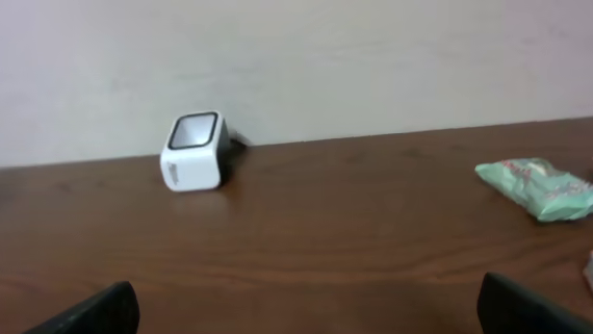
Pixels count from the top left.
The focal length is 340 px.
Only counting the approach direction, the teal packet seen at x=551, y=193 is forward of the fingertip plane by twenty-three centimetres.
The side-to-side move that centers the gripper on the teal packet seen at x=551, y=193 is twenty-five centimetres to the right.
